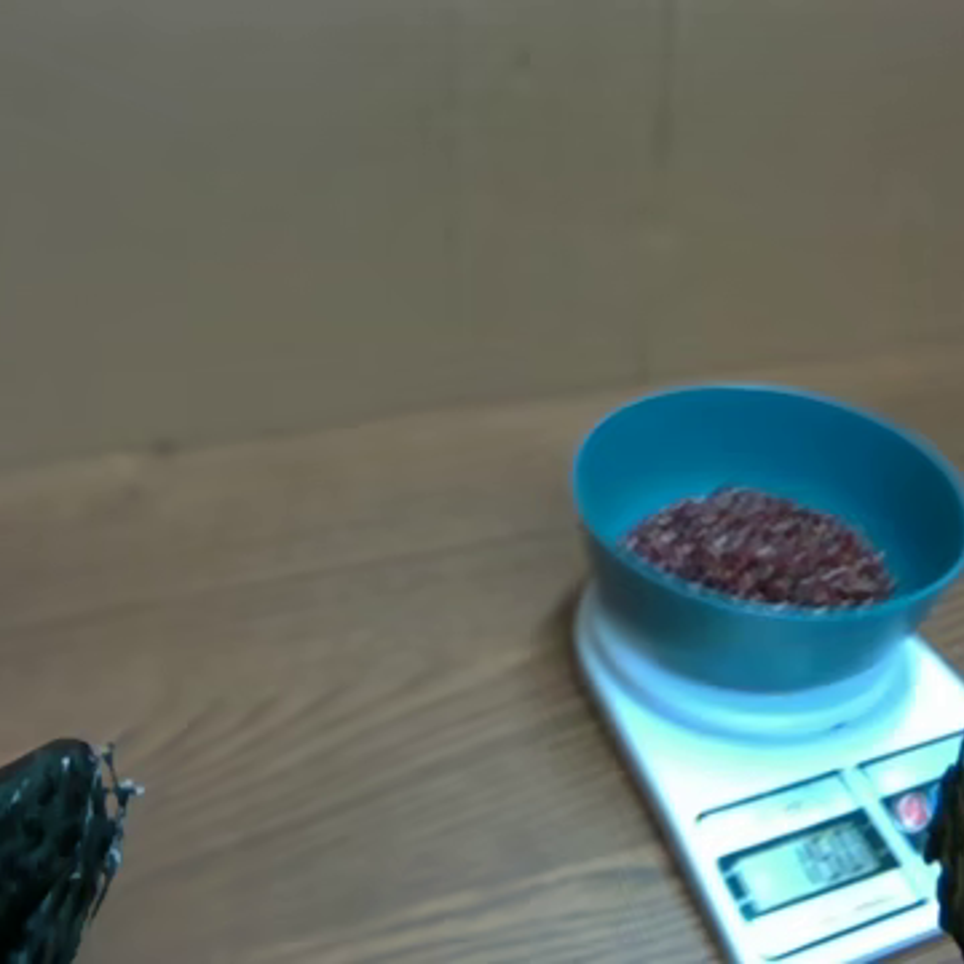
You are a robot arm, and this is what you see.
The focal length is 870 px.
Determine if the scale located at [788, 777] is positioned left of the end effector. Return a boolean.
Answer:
false
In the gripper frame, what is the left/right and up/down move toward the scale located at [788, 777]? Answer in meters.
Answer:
0.100 right, 0.182 down
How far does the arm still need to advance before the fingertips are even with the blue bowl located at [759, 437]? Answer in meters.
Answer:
0.338
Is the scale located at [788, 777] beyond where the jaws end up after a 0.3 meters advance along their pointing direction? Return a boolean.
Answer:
false
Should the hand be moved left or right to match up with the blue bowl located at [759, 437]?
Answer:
right
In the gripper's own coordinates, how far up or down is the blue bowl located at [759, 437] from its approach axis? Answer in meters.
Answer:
0.101 down
